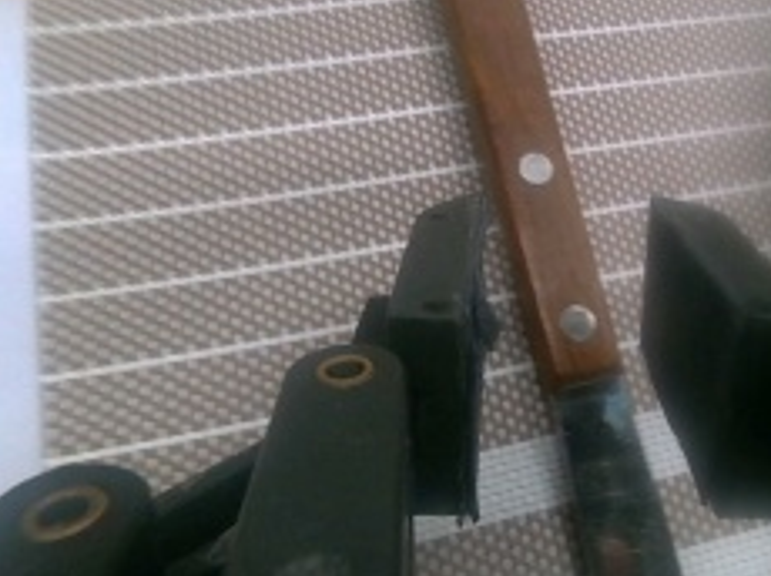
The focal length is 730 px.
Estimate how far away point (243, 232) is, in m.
0.12
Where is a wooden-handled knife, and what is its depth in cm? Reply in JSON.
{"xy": [625, 534], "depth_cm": 11.0}
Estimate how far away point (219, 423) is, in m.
0.11
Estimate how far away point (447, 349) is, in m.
0.07
